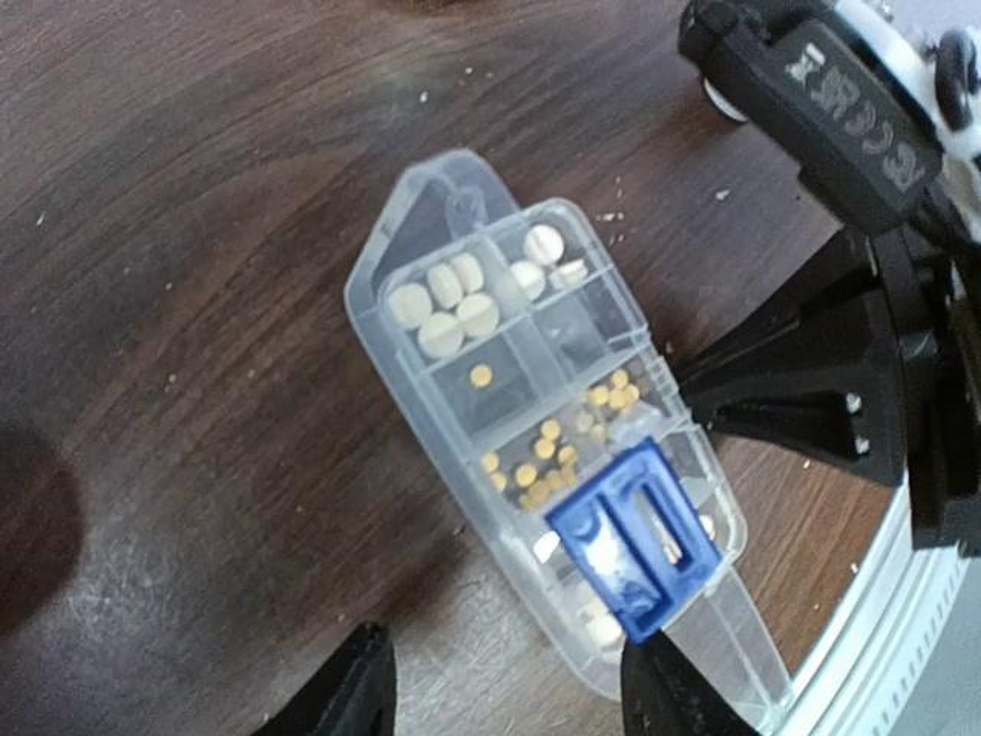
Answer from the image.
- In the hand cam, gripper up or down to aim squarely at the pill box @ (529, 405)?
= up
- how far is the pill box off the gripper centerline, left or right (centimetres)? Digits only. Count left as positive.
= -0.5
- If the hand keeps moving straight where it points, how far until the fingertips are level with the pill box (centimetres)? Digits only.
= 6.5
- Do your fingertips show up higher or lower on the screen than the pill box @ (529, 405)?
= lower
